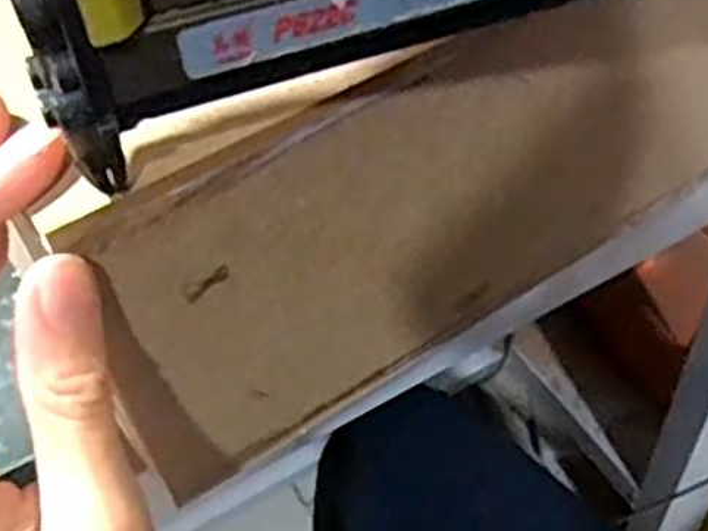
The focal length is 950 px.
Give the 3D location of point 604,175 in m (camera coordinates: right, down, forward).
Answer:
(0.086, -0.031, 0.324)

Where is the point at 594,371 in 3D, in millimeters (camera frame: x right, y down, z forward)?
(255, 112, 987)

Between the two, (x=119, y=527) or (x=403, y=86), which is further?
(x=403, y=86)

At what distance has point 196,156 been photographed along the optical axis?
0.215 meters

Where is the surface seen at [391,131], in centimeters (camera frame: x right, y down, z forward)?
(1.0, -3.4, 24.5)

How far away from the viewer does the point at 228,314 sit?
25.1cm

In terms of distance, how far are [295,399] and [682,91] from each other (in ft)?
0.544

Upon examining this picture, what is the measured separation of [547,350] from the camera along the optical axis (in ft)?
3.281

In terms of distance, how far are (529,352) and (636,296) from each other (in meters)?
0.136

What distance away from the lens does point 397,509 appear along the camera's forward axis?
55.3cm

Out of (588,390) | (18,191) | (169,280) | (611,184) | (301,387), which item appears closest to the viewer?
(18,191)

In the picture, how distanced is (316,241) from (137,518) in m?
0.084

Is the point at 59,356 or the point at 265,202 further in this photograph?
the point at 265,202

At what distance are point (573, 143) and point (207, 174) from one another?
134mm

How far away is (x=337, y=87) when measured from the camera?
0.733 ft

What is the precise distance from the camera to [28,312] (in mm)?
203

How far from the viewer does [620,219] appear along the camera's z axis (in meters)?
0.345

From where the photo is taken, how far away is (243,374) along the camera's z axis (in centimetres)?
27.0

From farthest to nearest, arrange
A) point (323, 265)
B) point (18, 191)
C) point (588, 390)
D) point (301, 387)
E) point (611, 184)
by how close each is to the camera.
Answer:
point (588, 390) → point (611, 184) → point (301, 387) → point (323, 265) → point (18, 191)

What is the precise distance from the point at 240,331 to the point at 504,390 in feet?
3.138

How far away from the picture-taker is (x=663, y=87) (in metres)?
0.311

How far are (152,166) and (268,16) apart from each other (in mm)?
48

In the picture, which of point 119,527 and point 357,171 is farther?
point 357,171
